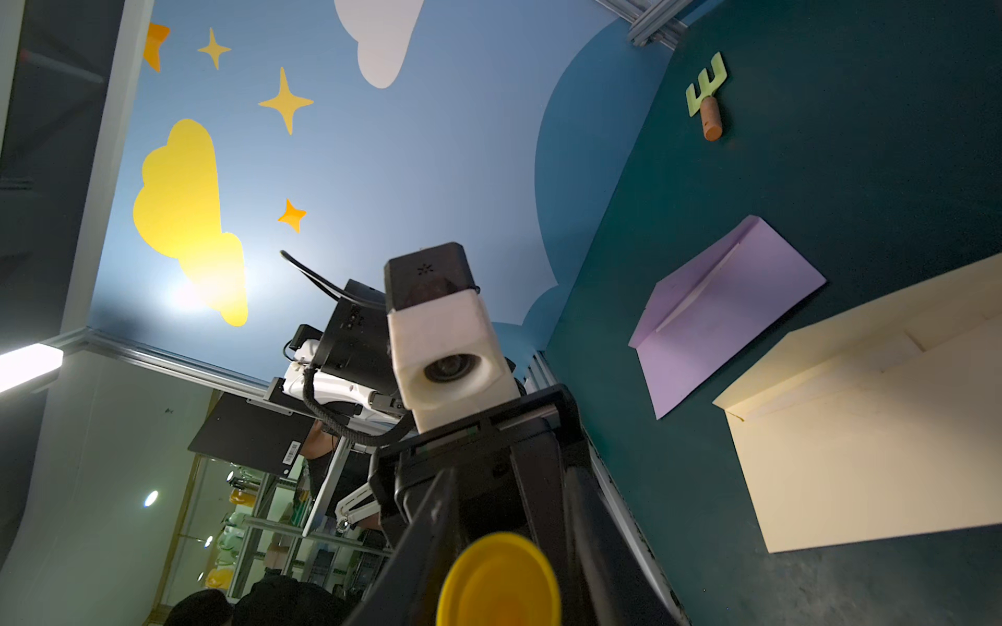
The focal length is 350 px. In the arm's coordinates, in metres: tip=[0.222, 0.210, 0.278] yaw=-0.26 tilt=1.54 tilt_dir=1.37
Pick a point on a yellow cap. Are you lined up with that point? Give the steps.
Yellow cap: at (499, 590)
Going straight down, the gripper lands at: (519, 495)
Gap right in the picture: about 0.000 m
Gap up in the picture: about -0.022 m
Picture right, in the arm's axes = (cos(yaw), sin(yaw)) = (cos(-0.26), sin(-0.26)) = (0.966, -0.257)
Picture up, in the arm's axes = (-sin(yaw), cos(yaw)) = (0.257, 0.966)
Move = gap right * picture right + gap up * picture up = 0.000 * (0.966, -0.257) + (-0.022) * (0.257, 0.966) = (-0.006, -0.021) m
New position = tip + move = (0.222, 0.210) + (-0.006, -0.021) = (0.216, 0.189) m
Distance to move = sqrt((-0.006)^2 + (-0.021)^2) = 0.022 m
Lined up (within 0.02 m)? 0.022 >= 0.02, so no
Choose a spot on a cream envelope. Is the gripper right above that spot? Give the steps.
Cream envelope: at (864, 413)
Going straight down, the gripper lands at: (519, 495)
Gap right in the picture: about 0.017 m
Gap up in the picture: about 0.117 m
Picture right, in the arm's axes = (cos(yaw), sin(yaw)) = (cos(-0.26), sin(-0.26)) = (0.966, -0.257)
Picture up, in the arm's axes = (-sin(yaw), cos(yaw)) = (0.257, 0.966)
Move = gap right * picture right + gap up * picture up = 0.017 * (0.966, -0.257) + 0.117 * (0.257, 0.966) = (0.046, 0.109) m
New position = tip + move = (0.222, 0.210) + (0.046, 0.109) = (0.268, 0.319) m
Distance to move = sqrt(0.046^2 + 0.109^2) = 0.118 m
Lined up (within 0.02 m)? 0.118 >= 0.02, so no
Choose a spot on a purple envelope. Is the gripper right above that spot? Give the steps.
Purple envelope: at (718, 301)
Going straight down, the gripper lands at: (519, 495)
Gap right in the picture: about -0.001 m
Gap up in the picture: about 0.284 m
Picture right, in the arm's axes = (cos(yaw), sin(yaw)) = (cos(-0.26), sin(-0.26)) = (0.966, -0.257)
Picture up, in the arm's axes = (-sin(yaw), cos(yaw)) = (0.257, 0.966)
Move = gap right * picture right + gap up * picture up = -0.001 * (0.966, -0.257) + 0.284 * (0.257, 0.966) = (0.072, 0.275) m
New position = tip + move = (0.222, 0.210) + (0.072, 0.275) = (0.294, 0.485) m
Distance to move = sqrt(0.072^2 + 0.275^2) = 0.284 m
Lined up (within 0.02 m)? 0.284 >= 0.02, so no
